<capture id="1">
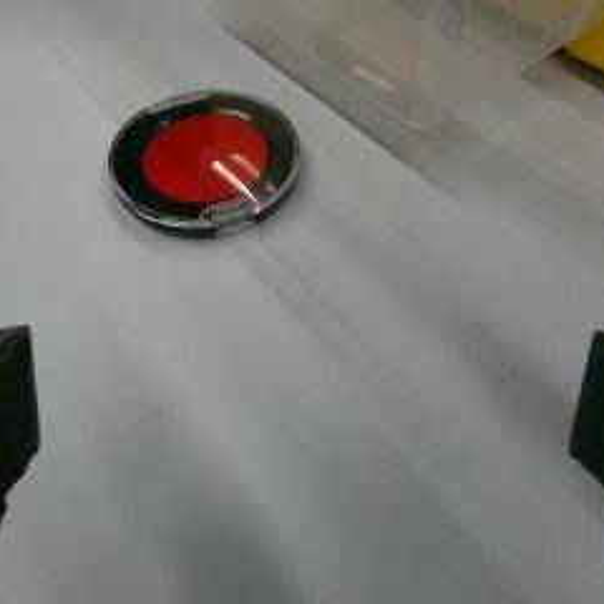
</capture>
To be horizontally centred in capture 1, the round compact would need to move right.
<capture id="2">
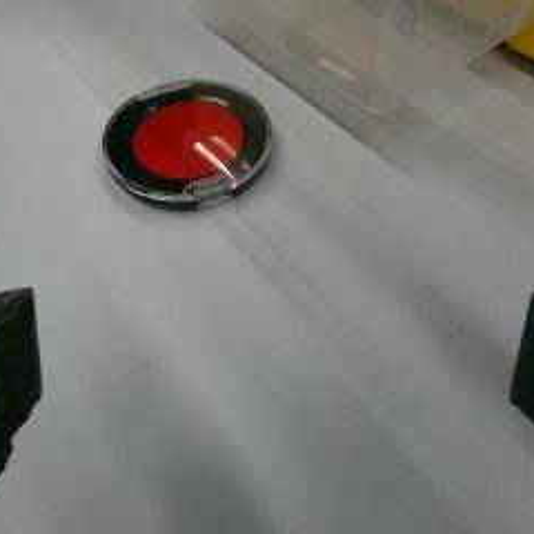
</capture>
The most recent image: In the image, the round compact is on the left.
